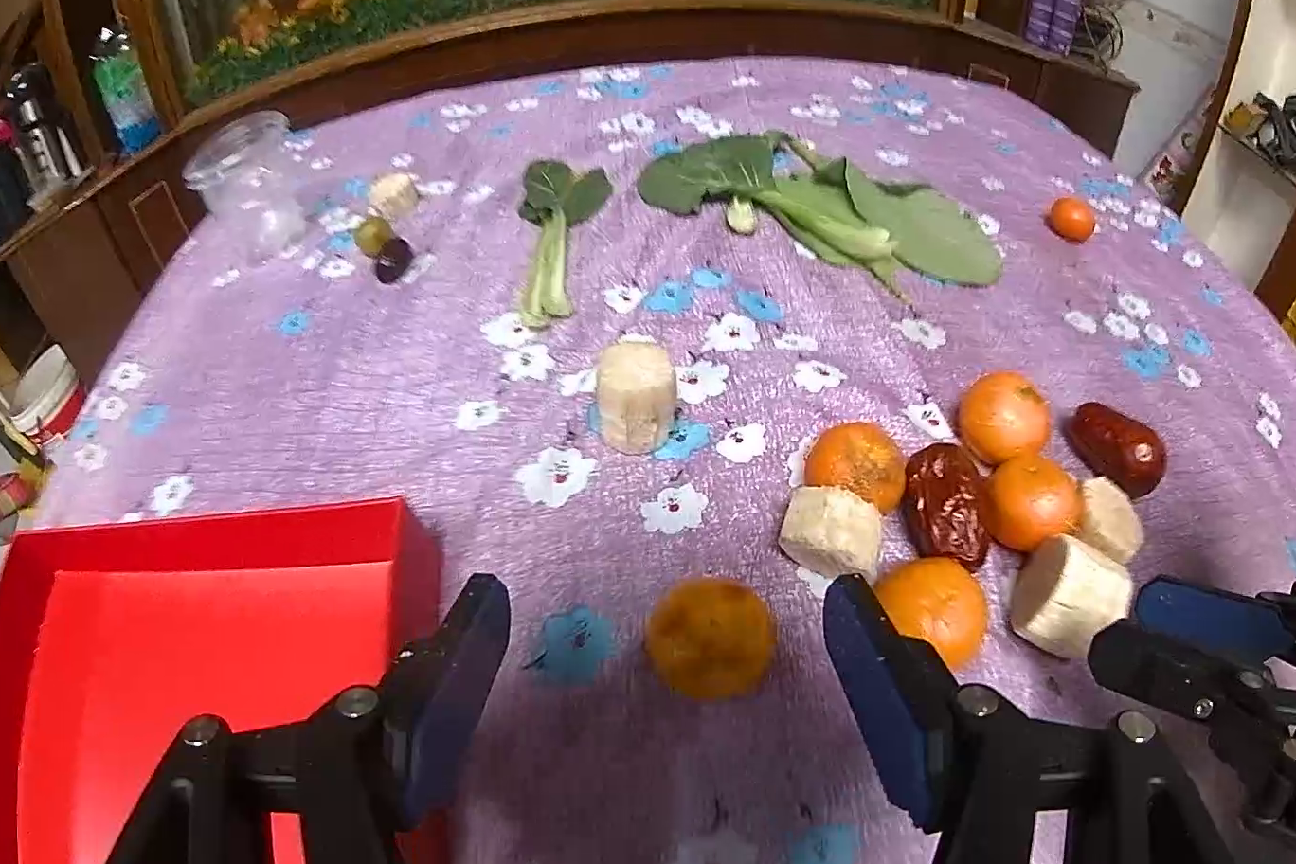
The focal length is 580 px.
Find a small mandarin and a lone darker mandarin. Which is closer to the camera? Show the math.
Small mandarin: pixel (1071, 220), depth: about 30.2 cm
Lone darker mandarin: pixel (711, 637), depth: about 13.6 cm
Depths: 13.6 < 30.2
Answer: lone darker mandarin
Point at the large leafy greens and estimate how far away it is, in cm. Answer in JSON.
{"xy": [822, 210], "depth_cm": 29.0}
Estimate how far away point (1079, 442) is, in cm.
19.5
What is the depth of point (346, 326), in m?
0.26
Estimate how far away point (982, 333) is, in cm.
24.7
